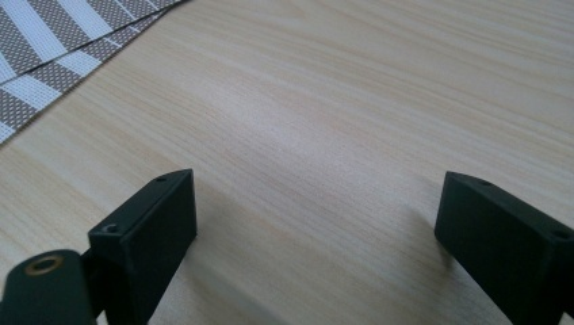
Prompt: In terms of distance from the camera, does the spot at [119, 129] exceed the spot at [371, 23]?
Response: no

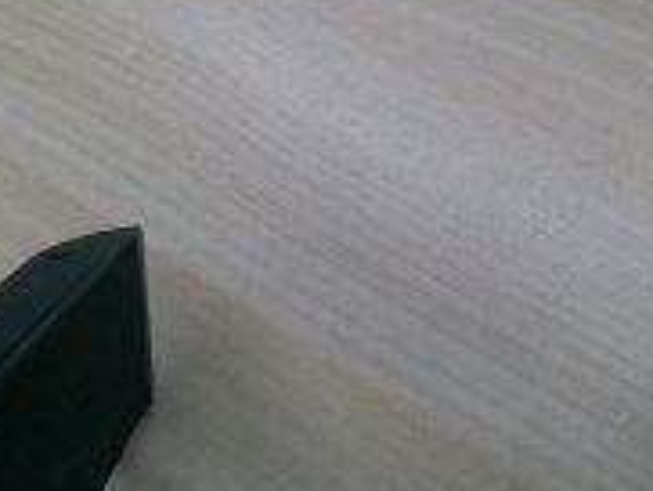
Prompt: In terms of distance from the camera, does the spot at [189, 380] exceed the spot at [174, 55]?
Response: no

